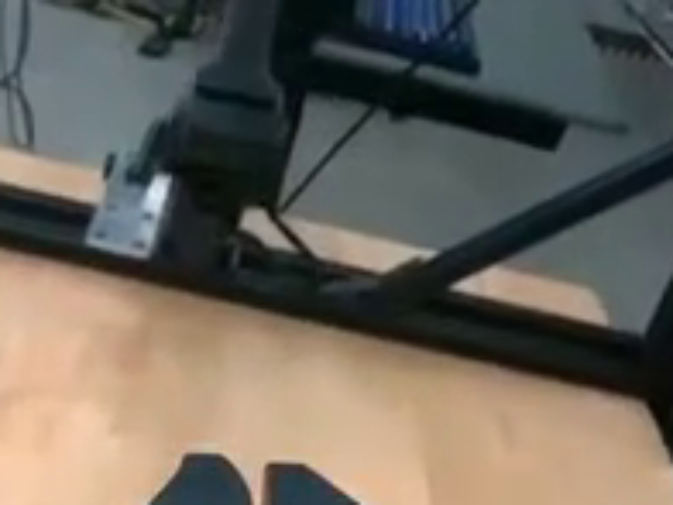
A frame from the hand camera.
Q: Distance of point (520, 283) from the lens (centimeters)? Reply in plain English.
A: The z-distance from the camera to point (520, 283) is 98.9 cm.
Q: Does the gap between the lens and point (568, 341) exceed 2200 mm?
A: no
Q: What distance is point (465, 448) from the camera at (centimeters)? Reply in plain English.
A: The camera is separated from point (465, 448) by 75.0 cm.
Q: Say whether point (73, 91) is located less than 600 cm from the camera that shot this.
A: yes
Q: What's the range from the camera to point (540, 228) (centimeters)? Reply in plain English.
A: Measured from the camera, point (540, 228) is 83.4 cm away.
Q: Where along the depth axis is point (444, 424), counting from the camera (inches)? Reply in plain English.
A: Point (444, 424) is at a depth of 30.2 in.
